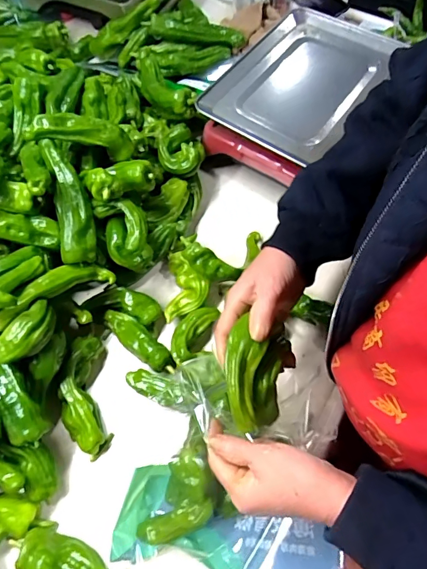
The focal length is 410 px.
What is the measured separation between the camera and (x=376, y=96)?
440 millimetres

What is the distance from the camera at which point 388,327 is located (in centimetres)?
29.7

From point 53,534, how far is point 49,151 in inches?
17.58

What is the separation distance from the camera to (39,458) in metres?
0.485

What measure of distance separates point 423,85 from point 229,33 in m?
0.534

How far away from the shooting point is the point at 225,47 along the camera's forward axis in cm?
78.0

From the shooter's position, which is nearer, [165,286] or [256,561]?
[256,561]

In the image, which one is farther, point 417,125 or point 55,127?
point 55,127

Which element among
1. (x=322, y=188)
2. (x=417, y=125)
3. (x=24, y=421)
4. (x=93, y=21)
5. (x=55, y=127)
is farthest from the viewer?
(x=93, y=21)

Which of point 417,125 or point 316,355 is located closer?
point 417,125

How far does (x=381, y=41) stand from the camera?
26.42 inches

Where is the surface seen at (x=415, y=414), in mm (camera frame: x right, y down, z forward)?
(141, 90, 284)

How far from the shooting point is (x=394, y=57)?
1.393 feet

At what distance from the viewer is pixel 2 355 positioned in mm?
459

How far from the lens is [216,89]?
2.064ft

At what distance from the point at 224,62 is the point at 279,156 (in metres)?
0.334

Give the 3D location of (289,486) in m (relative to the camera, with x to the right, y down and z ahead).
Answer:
(0.065, 0.171, 0.352)

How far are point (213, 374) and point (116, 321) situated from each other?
15.6 cm

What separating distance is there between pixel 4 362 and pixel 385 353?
1.310 feet

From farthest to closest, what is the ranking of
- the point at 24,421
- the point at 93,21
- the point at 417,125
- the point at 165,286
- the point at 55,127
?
the point at 93,21
the point at 165,286
the point at 55,127
the point at 24,421
the point at 417,125

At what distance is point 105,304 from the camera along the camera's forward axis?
0.577 m

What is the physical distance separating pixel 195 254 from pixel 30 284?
0.205m

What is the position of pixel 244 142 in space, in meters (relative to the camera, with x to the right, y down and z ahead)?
(0.047, -0.217, 0.615)
